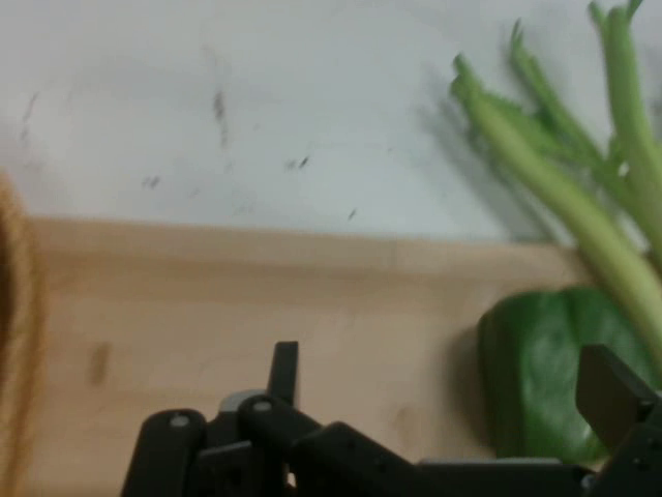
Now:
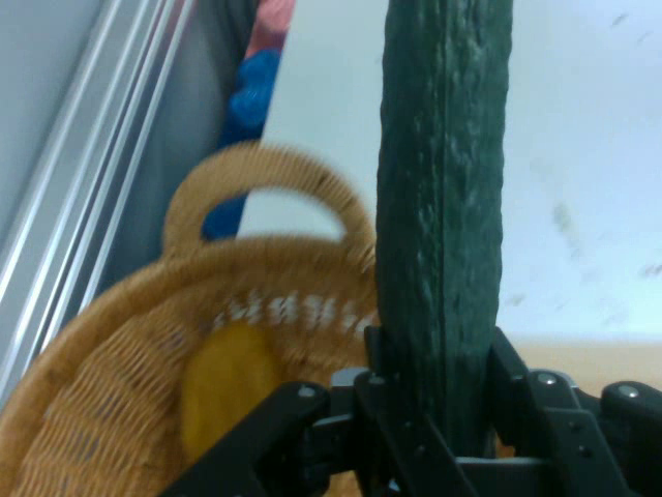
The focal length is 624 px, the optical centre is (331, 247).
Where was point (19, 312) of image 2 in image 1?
out of view
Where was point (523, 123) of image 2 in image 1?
out of view
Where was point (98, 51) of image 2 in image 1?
out of view
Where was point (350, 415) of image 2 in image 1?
moved
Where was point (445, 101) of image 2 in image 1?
out of view
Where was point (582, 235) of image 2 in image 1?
[237, 123]
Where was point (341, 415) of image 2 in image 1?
moved
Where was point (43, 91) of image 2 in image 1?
out of view
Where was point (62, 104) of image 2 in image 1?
out of view
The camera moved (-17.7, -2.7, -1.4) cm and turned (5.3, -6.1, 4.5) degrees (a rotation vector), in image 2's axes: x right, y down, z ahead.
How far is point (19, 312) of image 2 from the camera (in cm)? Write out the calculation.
Same point in image 1: out of view, so can't triangulate
Depth ≈ 38.1 cm
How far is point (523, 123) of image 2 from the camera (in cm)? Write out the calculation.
Same point in image 1: out of view, so can't triangulate
Depth ≈ 43.4 cm
